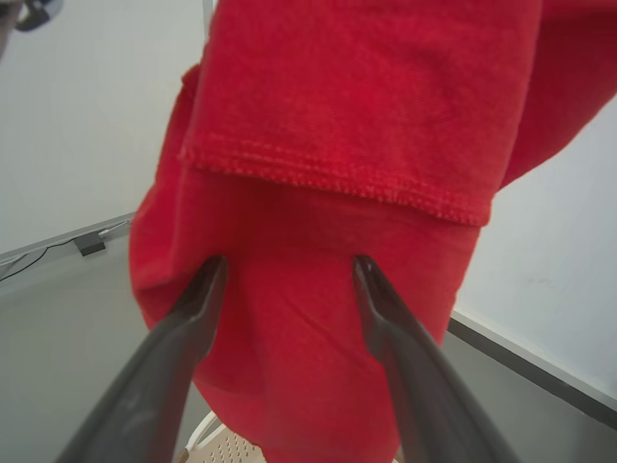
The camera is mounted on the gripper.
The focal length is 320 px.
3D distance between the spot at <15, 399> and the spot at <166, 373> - 26 in
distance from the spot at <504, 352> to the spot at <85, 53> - 40 in
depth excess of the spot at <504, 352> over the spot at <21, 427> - 7 in
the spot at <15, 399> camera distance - 18 in
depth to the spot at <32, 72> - 22 in
